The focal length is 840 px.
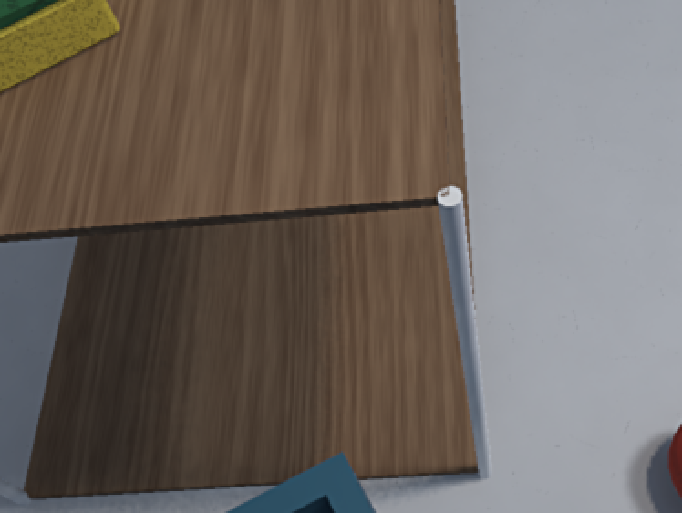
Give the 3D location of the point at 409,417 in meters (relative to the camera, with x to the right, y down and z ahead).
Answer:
(0.046, 0.109, 0.561)

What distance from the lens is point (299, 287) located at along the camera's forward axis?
25.03 inches

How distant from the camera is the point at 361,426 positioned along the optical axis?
1.853 ft

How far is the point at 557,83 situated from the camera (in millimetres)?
706

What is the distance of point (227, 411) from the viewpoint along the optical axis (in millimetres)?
591

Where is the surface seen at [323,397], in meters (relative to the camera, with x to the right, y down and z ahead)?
(-0.012, 0.098, 0.582)

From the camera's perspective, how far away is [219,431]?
583mm

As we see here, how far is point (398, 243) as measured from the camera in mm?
641

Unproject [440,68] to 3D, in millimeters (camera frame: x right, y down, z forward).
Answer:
(38, -72, 324)

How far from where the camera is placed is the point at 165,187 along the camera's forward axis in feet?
1.037

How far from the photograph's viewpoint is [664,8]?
0.730 metres

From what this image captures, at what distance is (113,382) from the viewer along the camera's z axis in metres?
0.621
